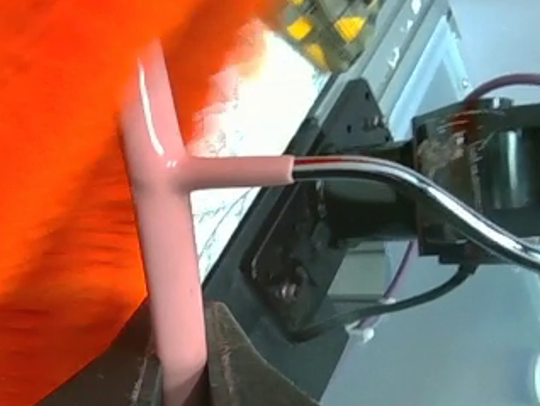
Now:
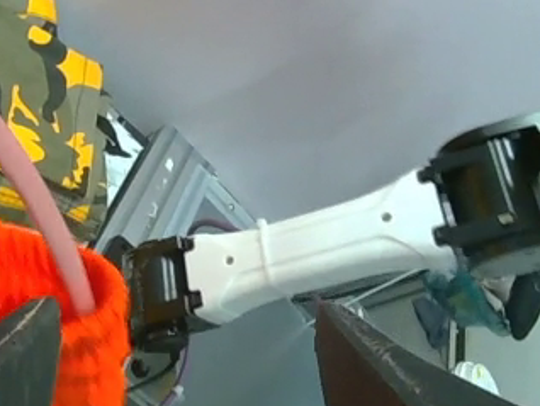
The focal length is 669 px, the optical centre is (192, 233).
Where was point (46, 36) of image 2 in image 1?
out of view
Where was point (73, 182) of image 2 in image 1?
out of view
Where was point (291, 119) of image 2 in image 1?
out of view
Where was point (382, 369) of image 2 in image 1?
on the gripper
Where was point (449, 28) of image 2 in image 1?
out of view
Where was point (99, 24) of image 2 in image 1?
out of view
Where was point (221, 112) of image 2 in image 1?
out of view
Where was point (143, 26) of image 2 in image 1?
out of view
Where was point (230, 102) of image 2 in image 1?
out of view
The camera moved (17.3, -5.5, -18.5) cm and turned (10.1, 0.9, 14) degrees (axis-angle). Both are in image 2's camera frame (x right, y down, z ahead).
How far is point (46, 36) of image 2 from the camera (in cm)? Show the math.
In image 1: out of view, so can't triangulate
Depth by eye ≈ 68.9 cm
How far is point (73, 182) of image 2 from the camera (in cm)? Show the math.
In image 1: out of view, so can't triangulate
Depth by eye ≈ 61.1 cm
